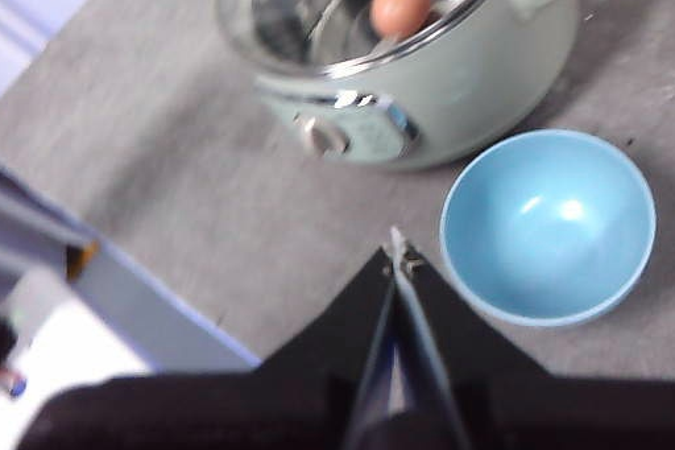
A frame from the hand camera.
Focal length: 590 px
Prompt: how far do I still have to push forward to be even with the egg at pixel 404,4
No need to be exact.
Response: 33 cm.

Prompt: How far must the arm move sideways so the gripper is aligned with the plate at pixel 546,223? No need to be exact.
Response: My estimate is 10 cm to the right.

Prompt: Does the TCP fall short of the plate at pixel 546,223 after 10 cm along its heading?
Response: Yes.

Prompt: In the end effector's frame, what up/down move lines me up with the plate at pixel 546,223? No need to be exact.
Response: Move the gripper 11 cm down.

